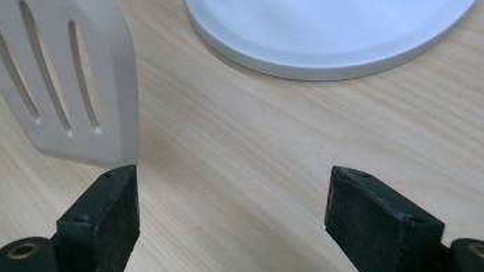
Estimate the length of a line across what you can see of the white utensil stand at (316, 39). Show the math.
Real size ≈ 14.9 cm
Endpoints: (205, 39), (440, 39)
Size in pixels = 440 - 205 = 235 px
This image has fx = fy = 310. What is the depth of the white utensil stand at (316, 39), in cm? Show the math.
Distance = focal length × real size / size in pixels = 310 × 14.9 / 235 = 19.7 cm
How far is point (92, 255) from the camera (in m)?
0.07
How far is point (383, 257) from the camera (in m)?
0.08
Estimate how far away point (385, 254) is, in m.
0.08
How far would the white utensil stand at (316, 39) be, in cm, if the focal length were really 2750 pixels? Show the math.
Distance = focal length × real size / size in pixels = 2750 × 14.9 / 235 = 174.4 cm
